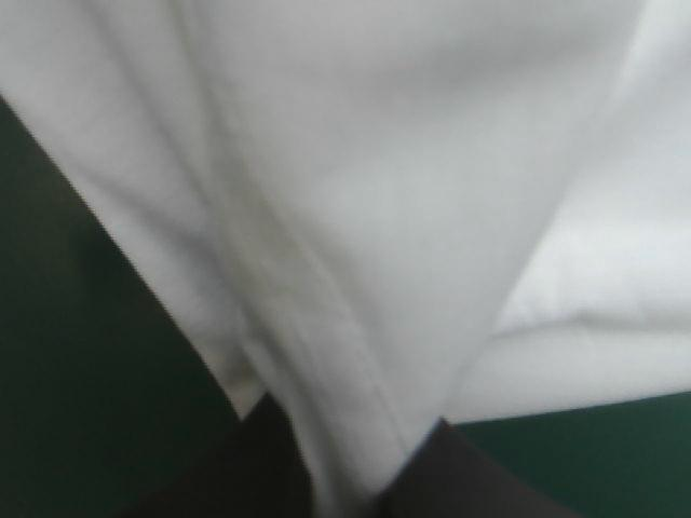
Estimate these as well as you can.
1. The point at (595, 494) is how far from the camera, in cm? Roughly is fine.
13 centimetres
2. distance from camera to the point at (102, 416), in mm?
119 millimetres
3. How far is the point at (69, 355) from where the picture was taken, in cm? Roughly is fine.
11 centimetres
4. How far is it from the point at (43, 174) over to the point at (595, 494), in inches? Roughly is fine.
6 inches
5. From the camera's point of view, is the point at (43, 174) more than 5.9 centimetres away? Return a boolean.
true
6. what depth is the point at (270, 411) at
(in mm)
84 millimetres
